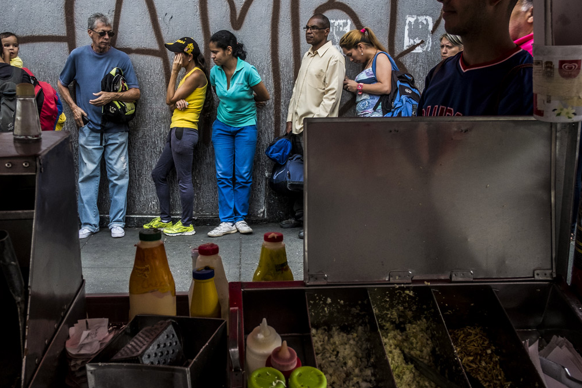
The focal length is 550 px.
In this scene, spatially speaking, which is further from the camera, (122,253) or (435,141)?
(122,253)

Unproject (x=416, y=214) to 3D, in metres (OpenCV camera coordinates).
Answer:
(0.34, 0.06, 1.53)

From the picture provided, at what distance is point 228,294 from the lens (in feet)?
4.86

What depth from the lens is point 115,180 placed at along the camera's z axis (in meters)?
5.36

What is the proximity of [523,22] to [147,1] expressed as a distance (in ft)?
11.3

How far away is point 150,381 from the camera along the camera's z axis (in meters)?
1.15

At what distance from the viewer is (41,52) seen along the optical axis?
17.4ft

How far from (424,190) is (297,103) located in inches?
153

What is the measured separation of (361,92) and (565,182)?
375cm

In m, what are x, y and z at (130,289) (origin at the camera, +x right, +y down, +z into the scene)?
(-0.45, 0.27, 1.51)

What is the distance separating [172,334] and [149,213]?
452 cm

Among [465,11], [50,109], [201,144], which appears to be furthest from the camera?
[201,144]

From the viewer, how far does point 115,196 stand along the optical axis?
539cm

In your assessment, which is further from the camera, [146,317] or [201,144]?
[201,144]

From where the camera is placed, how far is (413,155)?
1514mm

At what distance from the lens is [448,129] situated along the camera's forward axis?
1518mm

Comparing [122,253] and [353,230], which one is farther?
[122,253]

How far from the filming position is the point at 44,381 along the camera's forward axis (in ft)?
3.72

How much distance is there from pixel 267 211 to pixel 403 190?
14.0 ft

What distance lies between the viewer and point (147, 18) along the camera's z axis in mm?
5292

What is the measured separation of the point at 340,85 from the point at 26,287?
4.28 metres

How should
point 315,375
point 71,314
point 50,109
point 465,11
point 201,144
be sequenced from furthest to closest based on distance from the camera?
point 201,144 > point 50,109 > point 465,11 > point 71,314 > point 315,375

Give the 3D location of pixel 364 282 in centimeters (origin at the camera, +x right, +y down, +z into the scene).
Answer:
(20, 24, 151)
